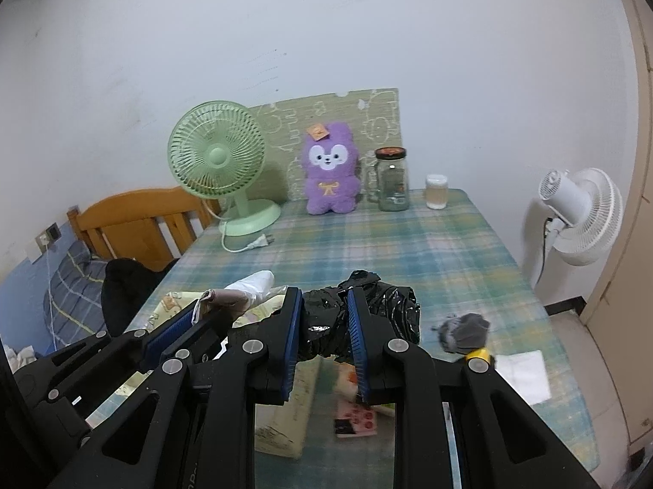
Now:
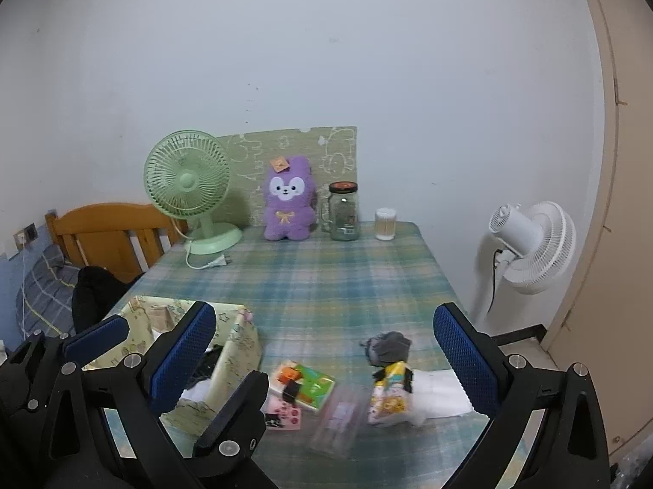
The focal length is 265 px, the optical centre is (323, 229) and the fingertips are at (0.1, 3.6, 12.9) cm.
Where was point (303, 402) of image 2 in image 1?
[379, 404]
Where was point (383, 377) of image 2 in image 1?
[465, 366]
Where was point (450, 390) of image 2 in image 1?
[532, 376]
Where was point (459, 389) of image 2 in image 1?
[540, 374]
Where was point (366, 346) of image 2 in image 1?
[440, 331]
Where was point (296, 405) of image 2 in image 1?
[370, 407]
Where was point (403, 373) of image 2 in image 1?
[488, 361]
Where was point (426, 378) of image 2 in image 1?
[507, 364]
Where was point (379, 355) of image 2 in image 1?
[458, 341]
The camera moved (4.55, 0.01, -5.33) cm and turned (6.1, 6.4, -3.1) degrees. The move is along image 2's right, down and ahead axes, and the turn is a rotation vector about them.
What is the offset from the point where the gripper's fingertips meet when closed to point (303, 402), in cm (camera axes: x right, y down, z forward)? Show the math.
In image 1: (379, 404)
Lens distortion: significant, but it mostly cancels in the depth
Corrected for the turn = (379, 404) rotated by (-6.1, -6.4, 3.1) degrees = (341, 447)
Parallax in y = 447 - 402 = 45 px
Pixels from centre = 447 - 229 = 218 px
Depth = (focal length * move down - pixels from centre * move ahead) / parallax = (265 * 0.01 - 218 * (-5.33)) / 45 = (2.65 - (-1161.94)) / 45 = 1164.59 / 45 = 25.9 cm
Right of the camera ~ -2.3 cm
Down from the camera ~ 20.2 cm
Offset = (right, down, depth) - fingertips = (-2.3, 20.2, 25.9) - (0.1, 3.6, 12.9) = (-2.4, 16.6, 13.0) cm
Would closing now pinch that exact spot? no
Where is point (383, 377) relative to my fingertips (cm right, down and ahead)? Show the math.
In image 1: (465, 366)
Lens distortion: too large to triangulate
Estimated depth ~ 28.1 cm
Right of the camera ~ 7.3 cm
Down from the camera ~ 18.1 cm
Offset = (right, down, depth) - fingertips = (7.3, 18.1, 28.1) - (0.1, 3.6, 12.9) = (7.2, 14.5, 15.2) cm
Would closing now pinch that exact spot? no
